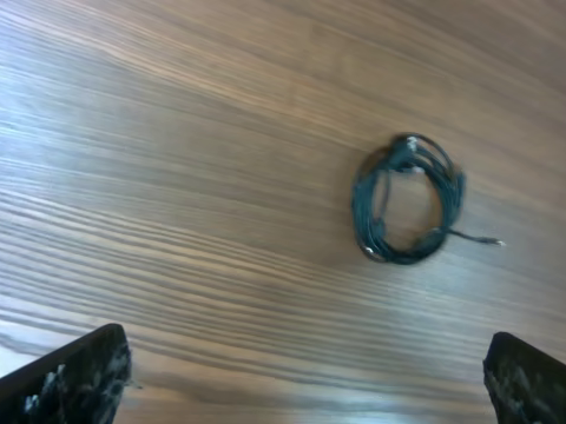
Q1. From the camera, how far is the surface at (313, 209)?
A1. 0.371 m.

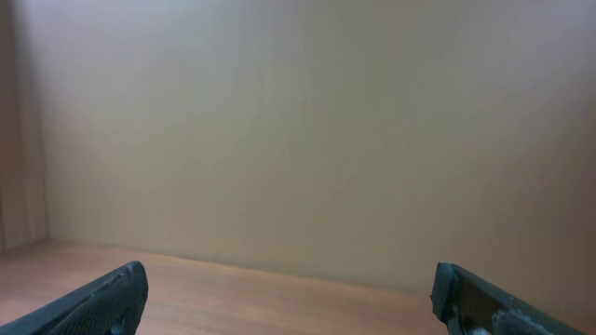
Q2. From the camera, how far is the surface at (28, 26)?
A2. 0.871 m.

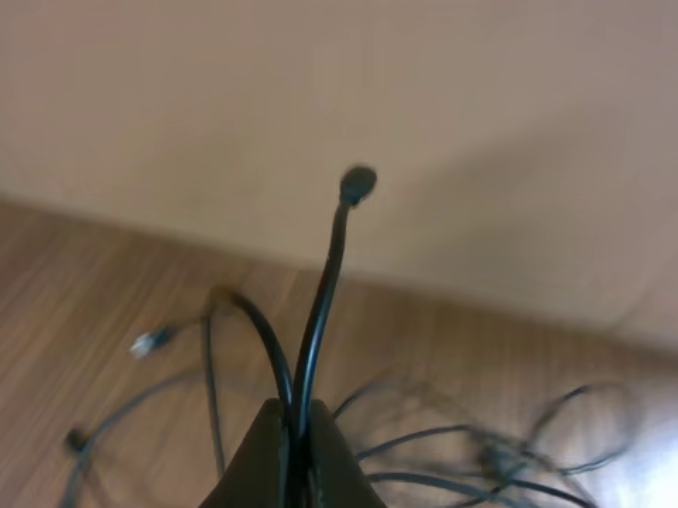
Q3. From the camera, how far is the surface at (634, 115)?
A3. 0.247 m.

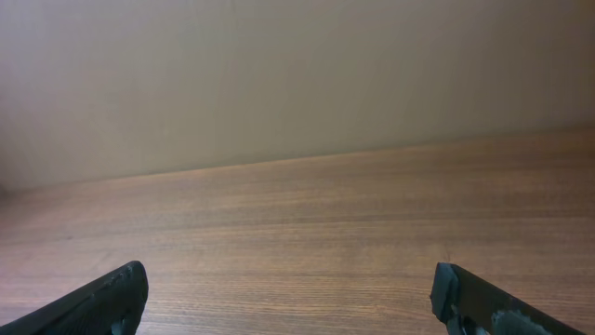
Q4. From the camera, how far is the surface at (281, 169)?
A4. 0.614 m.

